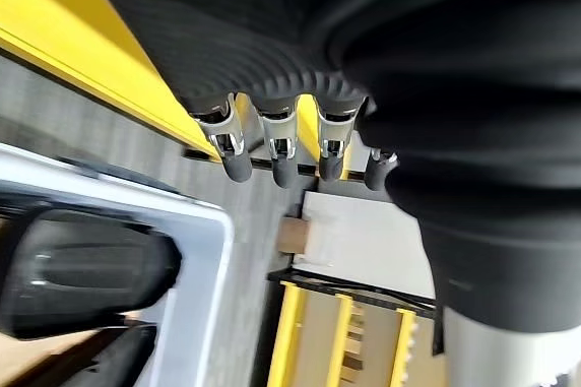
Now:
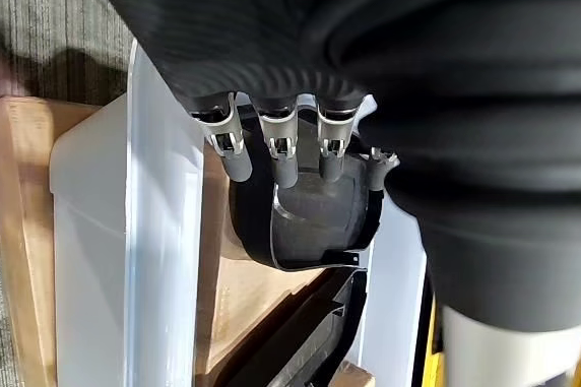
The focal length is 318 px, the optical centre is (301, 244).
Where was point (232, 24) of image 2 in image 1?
on the gripper
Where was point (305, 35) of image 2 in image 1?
on the gripper
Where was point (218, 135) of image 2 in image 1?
on the gripper
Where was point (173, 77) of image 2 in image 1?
on the gripper
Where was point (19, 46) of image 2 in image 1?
out of view
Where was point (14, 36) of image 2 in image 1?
out of view
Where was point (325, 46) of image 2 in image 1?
on the gripper
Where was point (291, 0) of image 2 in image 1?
on the gripper
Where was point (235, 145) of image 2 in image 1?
on the gripper
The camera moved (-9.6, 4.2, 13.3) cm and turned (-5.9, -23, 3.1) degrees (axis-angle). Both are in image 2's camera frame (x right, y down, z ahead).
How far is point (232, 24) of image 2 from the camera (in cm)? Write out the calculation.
Same point in image 1: it moves with the camera, so can't triangulate
Depth ≈ 7.0 cm
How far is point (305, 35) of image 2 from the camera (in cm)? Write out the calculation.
Same point in image 1: it moves with the camera, so can't triangulate
Depth ≈ 6.6 cm
